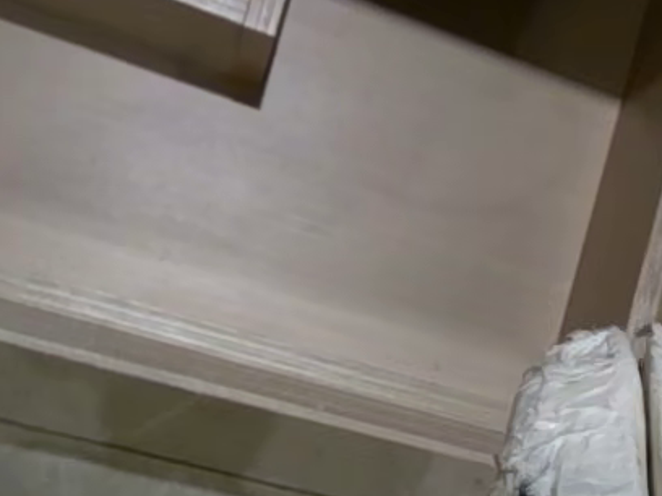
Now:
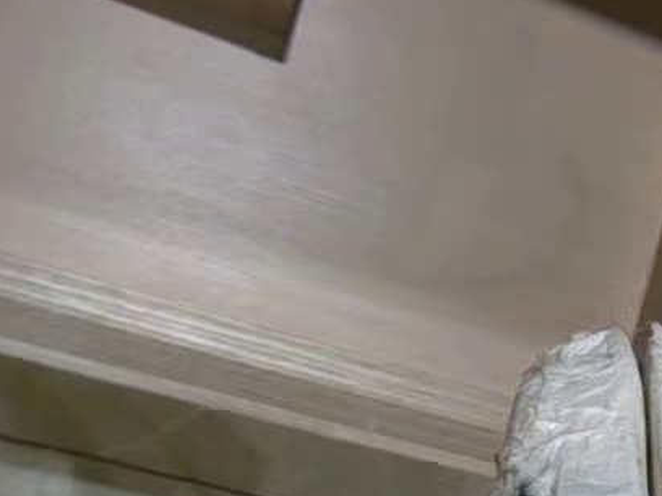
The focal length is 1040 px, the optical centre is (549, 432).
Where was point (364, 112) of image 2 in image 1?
[326, 150]
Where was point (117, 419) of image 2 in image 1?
[119, 408]
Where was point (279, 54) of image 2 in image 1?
[255, 102]
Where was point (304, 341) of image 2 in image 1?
[276, 340]
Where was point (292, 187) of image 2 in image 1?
[266, 212]
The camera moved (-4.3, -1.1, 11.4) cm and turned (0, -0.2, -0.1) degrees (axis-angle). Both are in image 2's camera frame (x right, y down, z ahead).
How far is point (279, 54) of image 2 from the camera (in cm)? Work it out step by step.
In image 1: (255, 102)
Lens distortion: small
Corrected for the turn = (255, 102) rotated by (0, 0.2, 0.1) degrees = (259, 102)
Shift in y = 102 - 54 = 48 px
Pixels from centre = 102 - 432 = -330 px
Depth = (focal length * move down - pixels from centre * move ahead) / shift = (1040 * (-1.1) - (-330) * 11.4) / 48 = (-1144 - (-3762)) / 48 = 2618 / 48 = 54.5 cm
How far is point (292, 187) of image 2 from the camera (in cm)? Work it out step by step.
In image 1: (266, 212)
Lens distortion: small
Corrected for the turn = (266, 212) rotated by (0, 0.2, 0.1) degrees = (270, 212)
Shift in y = 212 - 187 = 25 px
Pixels from centre = 212 - 432 = -220 px
Depth = (focal length * move down - pixels from centre * move ahead) / shift = (1040 * (-1.1) - (-220) * 11.4) / 25 = (-1144 - (-2508)) / 25 = 1364 / 25 = 54.6 cm
